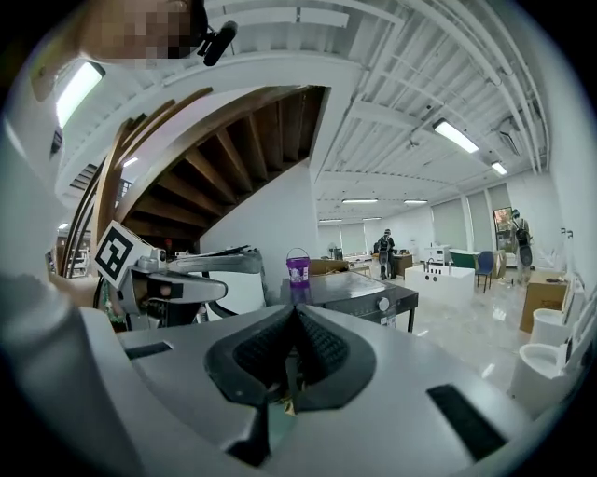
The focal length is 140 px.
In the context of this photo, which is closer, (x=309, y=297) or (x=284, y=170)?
(x=309, y=297)

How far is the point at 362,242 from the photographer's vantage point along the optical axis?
539.5 cm

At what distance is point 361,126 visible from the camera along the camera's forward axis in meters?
1.56

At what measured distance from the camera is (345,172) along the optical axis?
2890mm

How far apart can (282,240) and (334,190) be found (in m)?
2.56

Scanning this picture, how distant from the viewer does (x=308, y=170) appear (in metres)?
2.15

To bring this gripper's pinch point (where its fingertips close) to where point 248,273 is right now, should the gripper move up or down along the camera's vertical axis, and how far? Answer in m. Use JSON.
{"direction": "down", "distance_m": 0.153}

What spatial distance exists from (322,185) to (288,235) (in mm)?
2029

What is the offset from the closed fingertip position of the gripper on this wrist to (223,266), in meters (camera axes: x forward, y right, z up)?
(0.581, -0.401, -0.108)

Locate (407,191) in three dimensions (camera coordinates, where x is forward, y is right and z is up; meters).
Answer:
(3.864, 3.526, 1.494)

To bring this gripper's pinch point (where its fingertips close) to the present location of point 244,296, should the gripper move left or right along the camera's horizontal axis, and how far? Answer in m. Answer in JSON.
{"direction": "left", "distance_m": 0.297}

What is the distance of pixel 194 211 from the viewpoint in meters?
1.53

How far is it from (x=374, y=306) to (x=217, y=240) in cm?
203.5

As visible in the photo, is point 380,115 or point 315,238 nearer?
point 380,115

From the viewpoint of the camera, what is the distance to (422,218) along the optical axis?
4.52m

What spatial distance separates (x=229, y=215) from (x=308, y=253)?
1305 millimetres

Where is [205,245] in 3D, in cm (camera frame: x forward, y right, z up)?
(184.3, -138.7, -12.9)

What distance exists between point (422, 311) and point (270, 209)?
3.28m

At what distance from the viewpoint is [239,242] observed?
1.93 m

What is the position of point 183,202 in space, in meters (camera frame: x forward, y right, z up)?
(1.180, -1.197, 0.350)

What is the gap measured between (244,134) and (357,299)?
1.49m

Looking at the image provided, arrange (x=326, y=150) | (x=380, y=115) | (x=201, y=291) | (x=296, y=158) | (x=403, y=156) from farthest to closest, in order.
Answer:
(x=403, y=156) > (x=296, y=158) > (x=326, y=150) > (x=380, y=115) > (x=201, y=291)

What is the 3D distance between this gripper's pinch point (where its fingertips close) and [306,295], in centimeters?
63.0

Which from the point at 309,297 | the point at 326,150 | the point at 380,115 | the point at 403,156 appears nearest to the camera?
the point at 309,297

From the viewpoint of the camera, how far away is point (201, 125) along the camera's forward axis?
71.6 cm

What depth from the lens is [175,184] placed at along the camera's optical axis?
92.1 cm

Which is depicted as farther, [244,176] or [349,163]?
[349,163]
